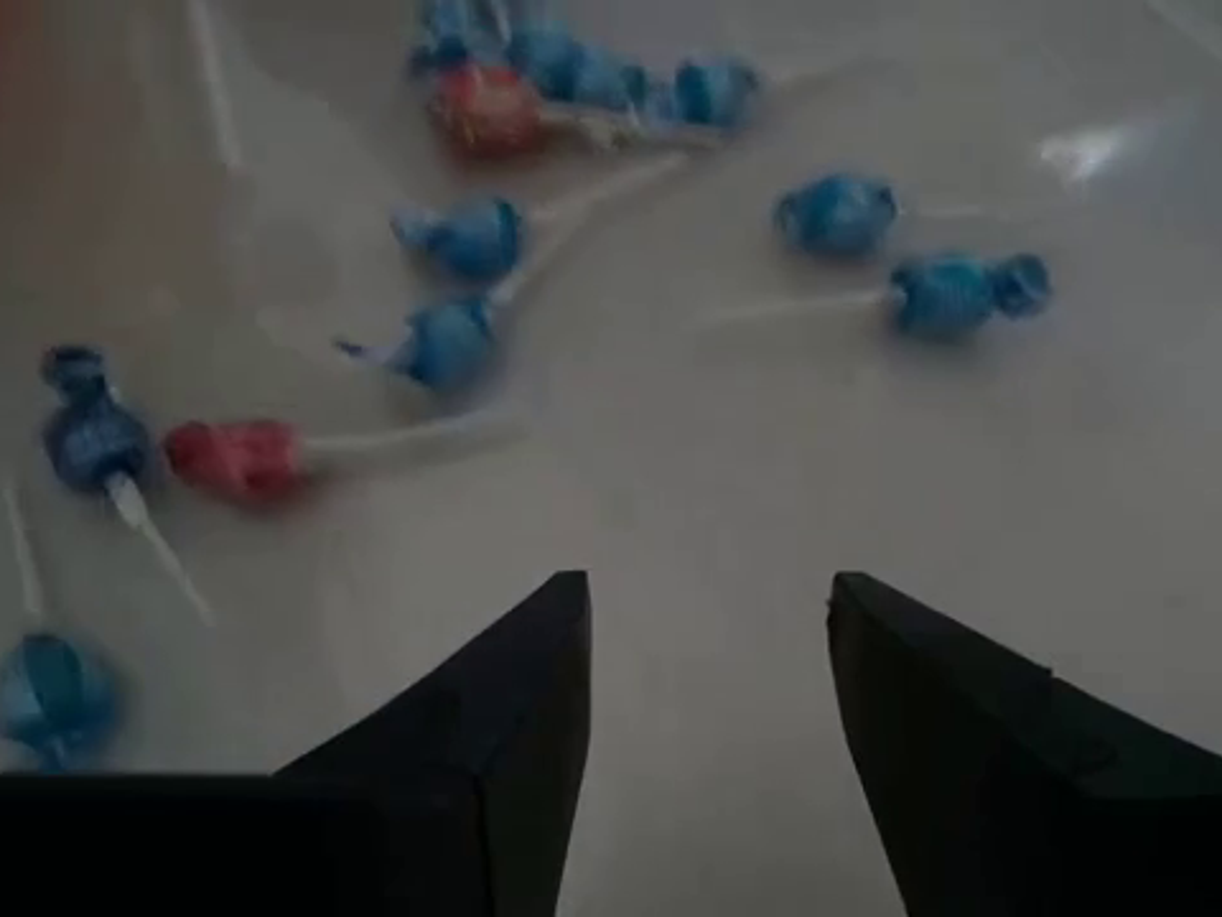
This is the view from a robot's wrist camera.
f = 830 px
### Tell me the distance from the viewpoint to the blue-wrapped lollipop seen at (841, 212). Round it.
about 22 centimetres

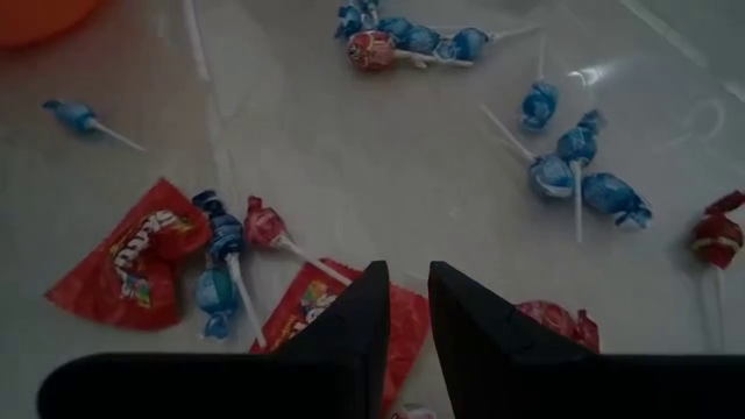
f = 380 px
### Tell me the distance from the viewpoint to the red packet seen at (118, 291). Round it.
about 18 centimetres

